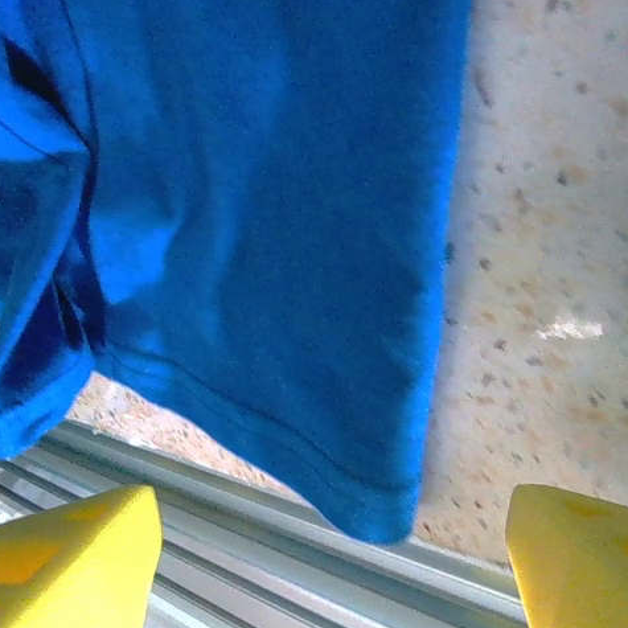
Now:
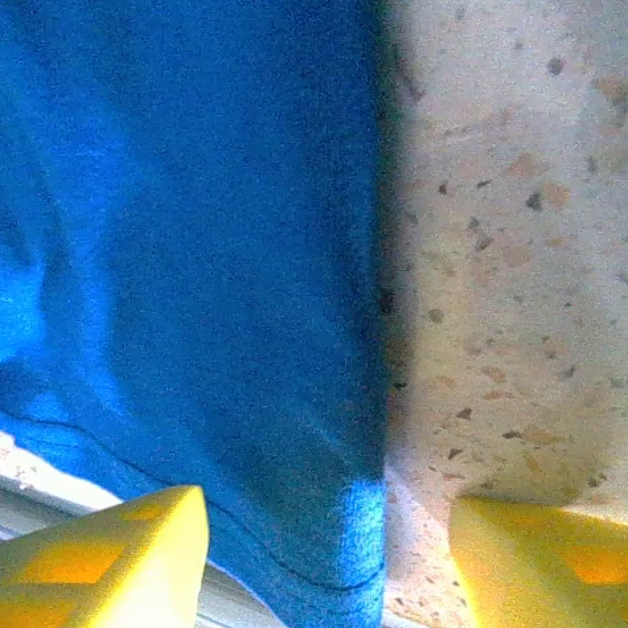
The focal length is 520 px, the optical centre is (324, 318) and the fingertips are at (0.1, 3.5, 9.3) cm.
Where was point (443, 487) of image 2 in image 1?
[477, 412]
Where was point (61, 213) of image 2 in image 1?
[207, 175]
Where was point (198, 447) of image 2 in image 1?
[281, 373]
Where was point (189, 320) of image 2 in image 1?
[293, 263]
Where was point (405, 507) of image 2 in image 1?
[444, 433]
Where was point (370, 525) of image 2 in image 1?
[418, 434]
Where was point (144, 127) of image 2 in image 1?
[288, 115]
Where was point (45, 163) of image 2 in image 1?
[202, 133]
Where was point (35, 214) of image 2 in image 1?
[184, 178]
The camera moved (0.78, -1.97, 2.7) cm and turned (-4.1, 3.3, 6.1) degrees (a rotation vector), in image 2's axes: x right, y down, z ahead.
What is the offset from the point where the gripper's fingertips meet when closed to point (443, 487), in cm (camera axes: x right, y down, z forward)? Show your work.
Match in image 1: (477, 412)
Lens distortion: small
With the camera's turn undone = (477, 412) rotated by (4.1, -3.3, -6.1) degrees = (451, 358)
Shift in y = 358 - 487 = -129 px
Pixels from centre = 358 - 318 = 40 px
Depth = (focal length * move down - pixels from centre * move ahead) / shift = (520 * (-1.97) - 40 * 2.7) / (-129) = (-1024.4 - 108) / (-129) = -1132.4 / (-129) = 8.8 cm
Right of the camera = (x - centre x) * depth / focal length = (443 - 324) * 8.8 / 520 = 2.0 cm
Down from the camera = (y - centre y) * depth / focal length = (487 - 318) * 8.8 / 520 = 2.9 cm
From the fingertips = (right, down, depth) - fingertips = (2.0, 2.9, 8.8) - (0.1, 3.5, 9.3) = (1.9, -0.6, -0.5) cm
Between the fingers? yes
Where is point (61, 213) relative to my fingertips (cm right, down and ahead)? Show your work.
Match in image 1: (207, 175)
Lens distortion: small
With the camera's turn undone = (207, 175) rotated by (4.1, -3.3, -6.1) degrees = (155, 147)
Shift in x = 155 - 61 = 94 px
Pixels from centre = 155 - 324 = -169 px
Depth = (focal length * move right - pixels from centre * move ahead) / shift = (520 * 0.78 - (-169) * 2.7) / 94 = (405.6 - (-456.3)) / 94 = 861.9 / 94 = 9.2 cm
Right of the camera = (x - centre x) * depth / focal length = (61 - 324) * 9.2 / 520 = -4.7 cm
Down from the camera = (y - centre y) * depth / focal length = (213 - 318) * 9.2 / 520 = -1.9 cm
From the fingertips = (right, down, depth) - fingertips = (-4.7, -1.9, 9.2) - (0.1, 3.5, 9.3) = (-4.8, -5.4, -0.1) cm
Between the fingers? no
